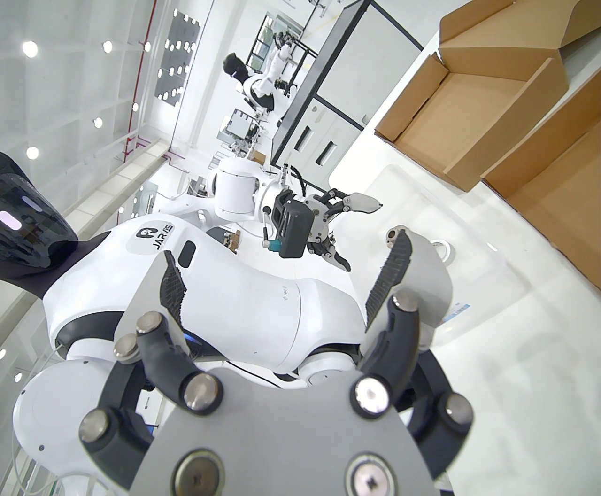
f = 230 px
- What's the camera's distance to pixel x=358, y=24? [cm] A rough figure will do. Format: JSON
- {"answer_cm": 78}
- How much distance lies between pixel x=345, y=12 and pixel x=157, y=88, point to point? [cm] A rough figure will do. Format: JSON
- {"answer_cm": 675}
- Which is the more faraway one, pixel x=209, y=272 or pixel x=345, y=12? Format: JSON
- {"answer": "pixel x=345, y=12"}
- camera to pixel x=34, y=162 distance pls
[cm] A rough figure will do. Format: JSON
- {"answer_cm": 360}
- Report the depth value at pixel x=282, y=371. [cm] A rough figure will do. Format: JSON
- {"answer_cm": 48}
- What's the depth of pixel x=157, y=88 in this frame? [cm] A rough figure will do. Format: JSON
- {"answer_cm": 576}
